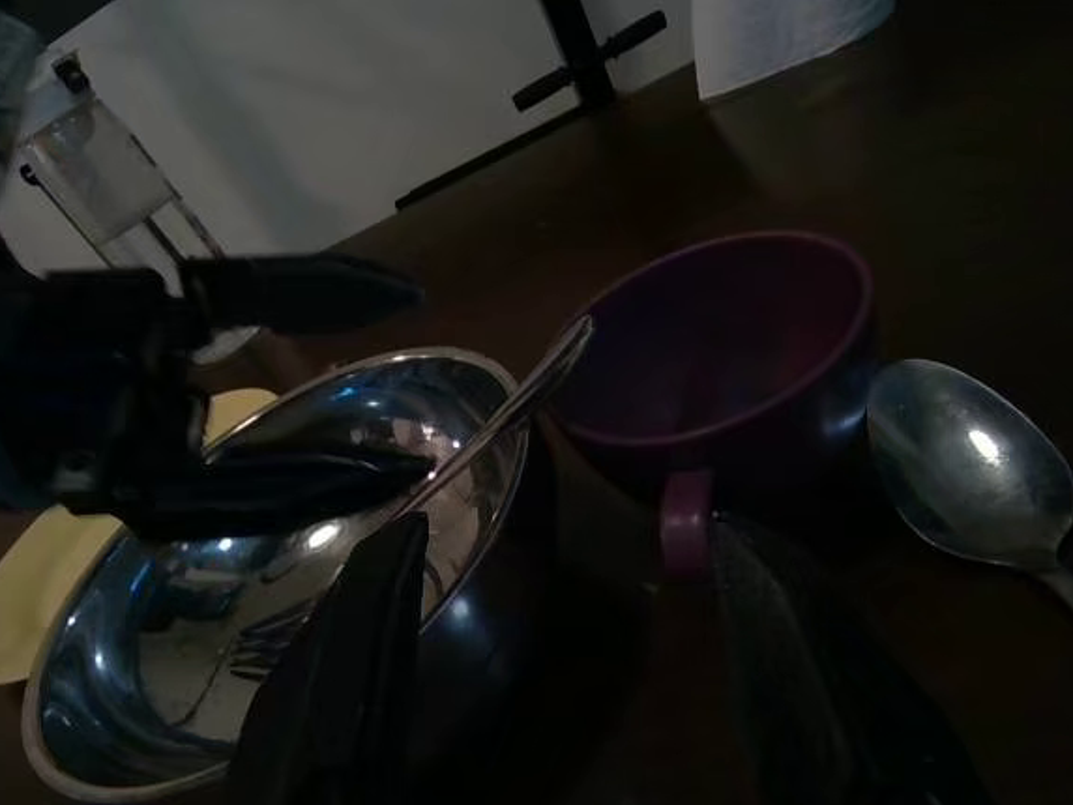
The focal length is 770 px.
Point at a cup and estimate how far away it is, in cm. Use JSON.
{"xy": [716, 390], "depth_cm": 24.4}
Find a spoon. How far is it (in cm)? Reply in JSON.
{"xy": [978, 480], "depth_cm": 18.0}
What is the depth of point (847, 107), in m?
0.407
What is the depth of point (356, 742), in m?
0.068
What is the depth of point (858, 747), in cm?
6.8
